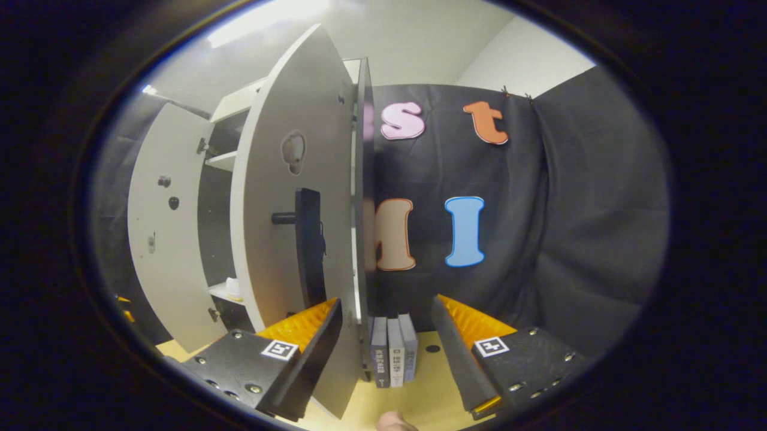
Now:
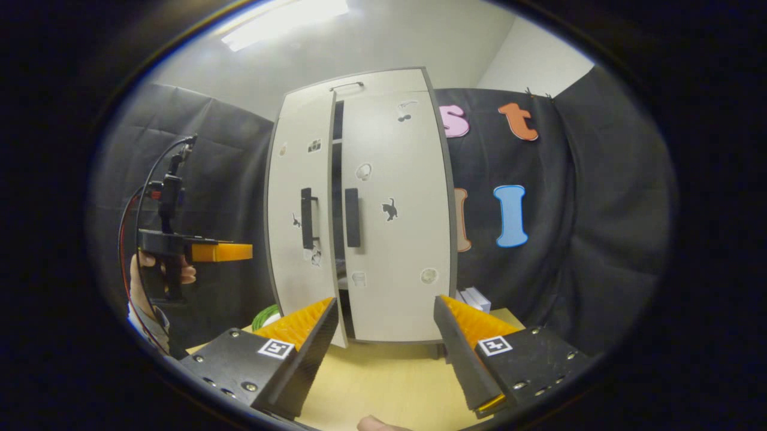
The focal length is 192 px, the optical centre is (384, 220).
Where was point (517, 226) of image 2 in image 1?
[472, 243]
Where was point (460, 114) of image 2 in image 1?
[417, 112]
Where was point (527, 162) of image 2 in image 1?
[490, 170]
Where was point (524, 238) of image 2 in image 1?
[479, 257]
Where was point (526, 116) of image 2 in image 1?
[496, 116]
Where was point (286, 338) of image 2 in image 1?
on the gripper
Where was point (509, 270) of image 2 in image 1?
[459, 292]
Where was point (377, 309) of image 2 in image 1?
hidden
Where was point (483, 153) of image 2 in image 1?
[437, 158]
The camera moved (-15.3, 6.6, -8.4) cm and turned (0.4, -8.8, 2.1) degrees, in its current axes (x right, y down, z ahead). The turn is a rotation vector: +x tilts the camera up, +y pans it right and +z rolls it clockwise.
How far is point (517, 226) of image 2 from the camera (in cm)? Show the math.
Match in image 1: (472, 243)
Lens distortion: too large to triangulate
Estimated depth ~ 73.4 cm
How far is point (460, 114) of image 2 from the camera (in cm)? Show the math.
Match in image 1: (417, 112)
Lens distortion: too large to triangulate
Estimated depth ~ 79.5 cm
